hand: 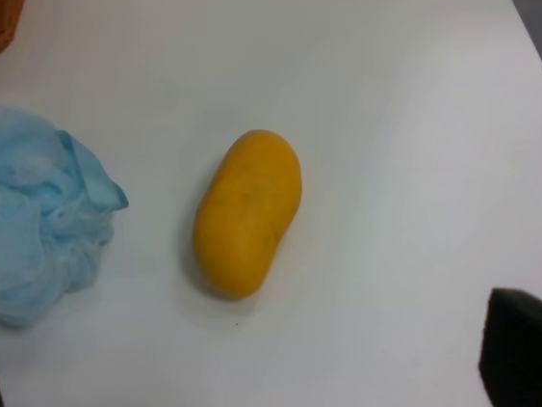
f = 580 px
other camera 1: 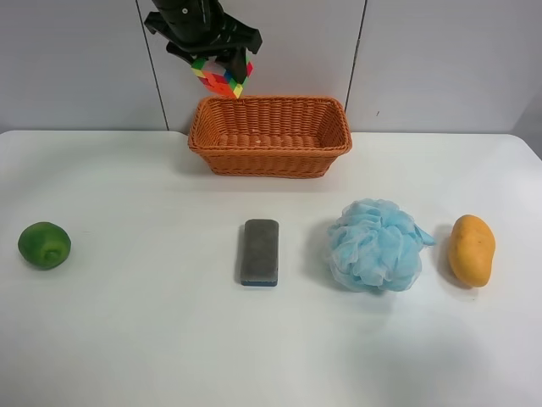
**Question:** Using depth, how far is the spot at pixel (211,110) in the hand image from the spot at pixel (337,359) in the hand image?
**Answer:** 172 millimetres

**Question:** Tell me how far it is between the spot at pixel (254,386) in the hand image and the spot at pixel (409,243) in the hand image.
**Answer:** 132 millimetres

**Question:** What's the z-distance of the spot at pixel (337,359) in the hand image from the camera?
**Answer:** 322 millimetres

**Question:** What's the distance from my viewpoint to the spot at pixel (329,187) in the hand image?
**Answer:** 368 millimetres

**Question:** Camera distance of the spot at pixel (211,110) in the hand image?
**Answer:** 375 millimetres

